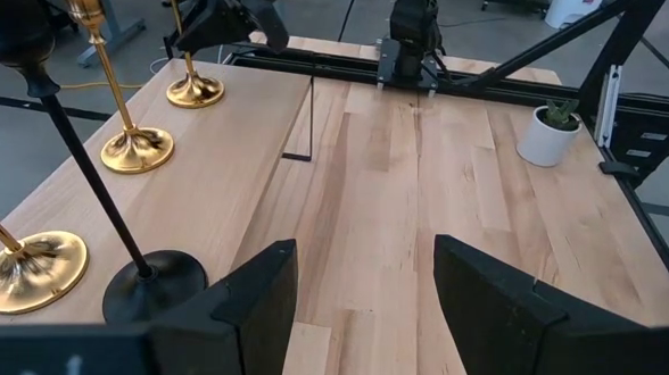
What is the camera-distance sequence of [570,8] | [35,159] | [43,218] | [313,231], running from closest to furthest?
[43,218] → [313,231] → [35,159] → [570,8]

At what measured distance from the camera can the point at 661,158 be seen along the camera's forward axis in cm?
78.6

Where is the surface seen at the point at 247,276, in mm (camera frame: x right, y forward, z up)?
(-18, 77, -19)

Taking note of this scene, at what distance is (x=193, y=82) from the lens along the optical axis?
0.442 metres

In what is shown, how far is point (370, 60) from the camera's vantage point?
2.677 feet

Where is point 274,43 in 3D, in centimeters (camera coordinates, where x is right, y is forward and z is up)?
(-6.0, 37.0, 14.5)

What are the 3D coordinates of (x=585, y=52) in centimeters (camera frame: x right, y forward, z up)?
(197.8, 287.7, 106.4)

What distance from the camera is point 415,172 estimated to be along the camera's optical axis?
23.47 inches

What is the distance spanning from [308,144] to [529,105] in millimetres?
476

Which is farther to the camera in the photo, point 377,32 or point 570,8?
point 570,8

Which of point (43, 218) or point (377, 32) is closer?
point (43, 218)

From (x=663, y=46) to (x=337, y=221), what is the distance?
387.2 cm

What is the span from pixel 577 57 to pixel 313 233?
10.438ft

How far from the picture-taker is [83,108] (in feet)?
6.717

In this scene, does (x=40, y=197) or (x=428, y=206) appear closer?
(x=40, y=197)

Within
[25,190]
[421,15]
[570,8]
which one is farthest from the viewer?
[570,8]

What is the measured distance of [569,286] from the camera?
0.461 m

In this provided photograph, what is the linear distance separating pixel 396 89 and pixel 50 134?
193.4 centimetres

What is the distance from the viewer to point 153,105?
1.403ft

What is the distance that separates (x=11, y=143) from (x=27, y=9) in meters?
2.238

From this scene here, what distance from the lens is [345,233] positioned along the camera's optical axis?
49.8 centimetres

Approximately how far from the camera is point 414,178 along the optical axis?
1.919 ft

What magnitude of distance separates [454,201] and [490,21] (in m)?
3.341
